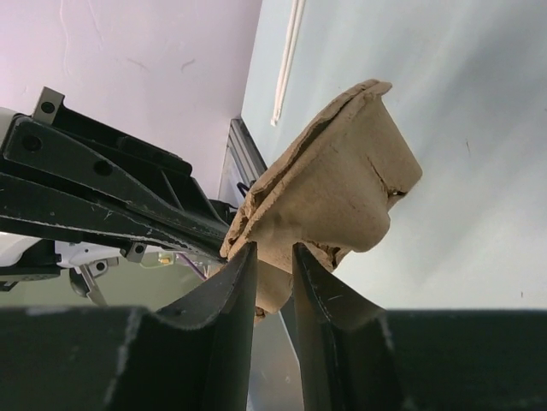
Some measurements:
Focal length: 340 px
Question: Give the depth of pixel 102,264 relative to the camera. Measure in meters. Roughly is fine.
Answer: 0.96m

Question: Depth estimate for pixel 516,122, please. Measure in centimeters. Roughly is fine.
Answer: 22cm

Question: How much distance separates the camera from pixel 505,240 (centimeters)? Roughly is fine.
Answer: 23cm

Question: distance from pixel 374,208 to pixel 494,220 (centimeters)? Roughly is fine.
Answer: 14cm

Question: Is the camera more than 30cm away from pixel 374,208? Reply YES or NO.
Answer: NO

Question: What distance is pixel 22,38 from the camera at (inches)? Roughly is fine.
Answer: 22in

